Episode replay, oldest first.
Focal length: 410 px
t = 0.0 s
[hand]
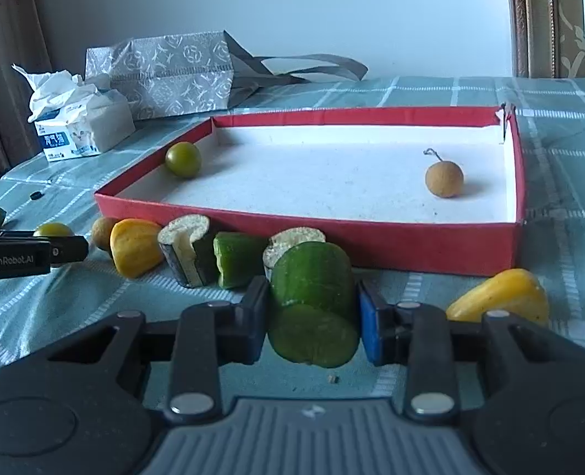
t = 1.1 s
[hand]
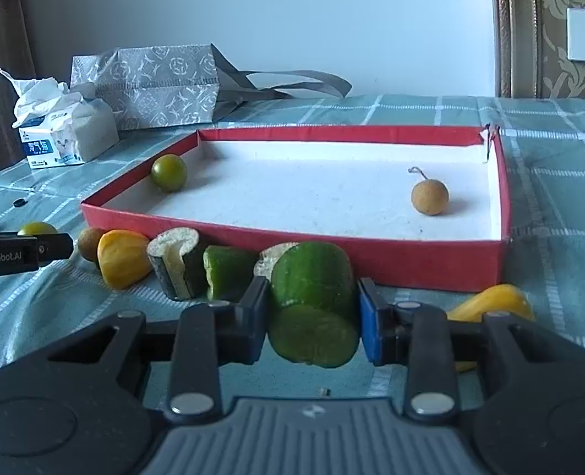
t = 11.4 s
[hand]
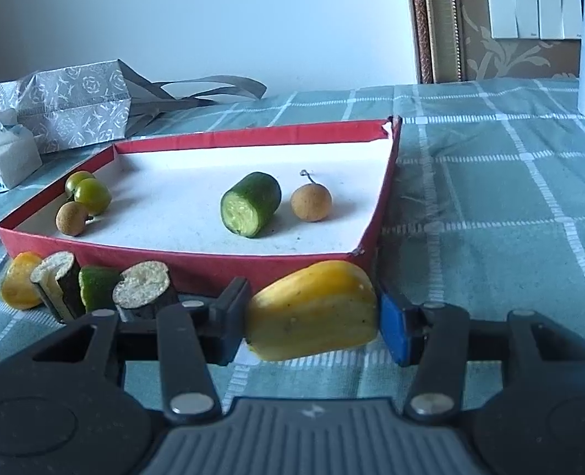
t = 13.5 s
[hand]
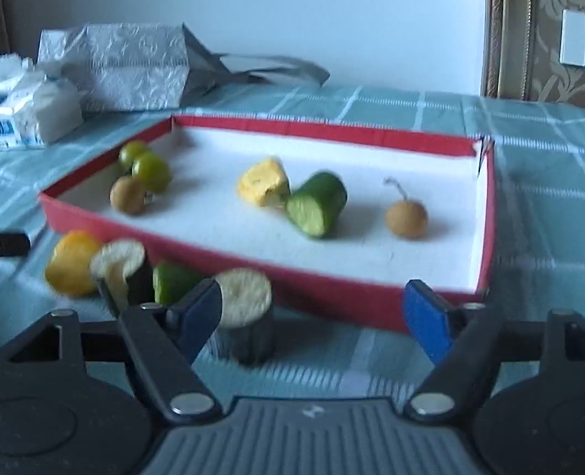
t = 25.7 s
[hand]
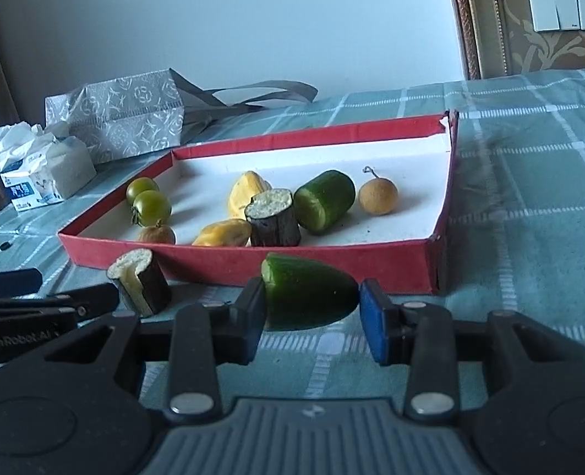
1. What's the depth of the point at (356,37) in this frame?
684 mm
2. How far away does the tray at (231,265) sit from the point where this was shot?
239 mm
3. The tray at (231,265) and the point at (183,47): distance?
730 mm
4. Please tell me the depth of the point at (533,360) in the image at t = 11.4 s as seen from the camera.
65 mm
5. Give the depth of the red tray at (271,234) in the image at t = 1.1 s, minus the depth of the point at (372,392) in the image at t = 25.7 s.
68 mm
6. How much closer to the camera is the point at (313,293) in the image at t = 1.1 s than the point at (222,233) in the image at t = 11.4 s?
171 mm
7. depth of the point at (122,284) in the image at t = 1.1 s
259 mm
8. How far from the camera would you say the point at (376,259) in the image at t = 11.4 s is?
229 mm
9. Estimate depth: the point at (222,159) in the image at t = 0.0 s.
410 mm
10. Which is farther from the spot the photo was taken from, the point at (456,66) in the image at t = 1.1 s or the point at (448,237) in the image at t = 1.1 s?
the point at (456,66) in the image at t = 1.1 s
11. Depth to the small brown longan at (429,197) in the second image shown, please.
271 mm
